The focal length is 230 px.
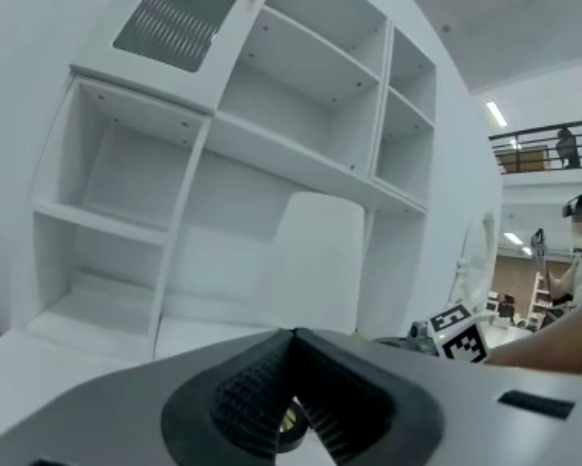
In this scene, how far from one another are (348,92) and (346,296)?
670 mm

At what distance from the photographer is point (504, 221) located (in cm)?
374.1

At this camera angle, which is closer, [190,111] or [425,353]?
[425,353]

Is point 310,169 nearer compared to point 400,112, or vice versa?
point 310,169

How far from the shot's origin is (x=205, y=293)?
663 mm

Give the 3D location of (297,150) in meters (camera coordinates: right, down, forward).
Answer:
(0.015, -0.180, 0.487)

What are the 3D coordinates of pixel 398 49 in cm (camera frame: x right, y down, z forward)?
(41.7, -70.9, 69.8)

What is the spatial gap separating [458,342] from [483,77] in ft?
18.150

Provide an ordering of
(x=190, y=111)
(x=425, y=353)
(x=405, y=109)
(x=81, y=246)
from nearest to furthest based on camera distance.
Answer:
1. (x=425, y=353)
2. (x=190, y=111)
3. (x=81, y=246)
4. (x=405, y=109)

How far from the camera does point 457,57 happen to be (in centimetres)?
324.4

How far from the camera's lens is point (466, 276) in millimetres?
1335

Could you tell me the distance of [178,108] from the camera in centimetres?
37.5

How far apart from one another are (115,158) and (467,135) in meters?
1.975

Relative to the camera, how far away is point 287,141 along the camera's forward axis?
473 millimetres

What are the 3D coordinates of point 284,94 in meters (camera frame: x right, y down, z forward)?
(-0.025, -0.470, 0.708)

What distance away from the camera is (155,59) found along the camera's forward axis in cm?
33.0

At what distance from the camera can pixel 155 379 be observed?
6.5cm

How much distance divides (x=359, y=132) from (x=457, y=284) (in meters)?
1.327

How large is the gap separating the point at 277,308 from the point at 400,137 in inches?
34.34

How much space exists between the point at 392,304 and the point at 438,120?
710 mm

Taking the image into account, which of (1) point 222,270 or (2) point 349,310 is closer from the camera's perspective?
(2) point 349,310

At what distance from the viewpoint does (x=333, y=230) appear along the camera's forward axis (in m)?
0.297

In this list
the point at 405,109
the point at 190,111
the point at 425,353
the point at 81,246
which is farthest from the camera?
the point at 405,109
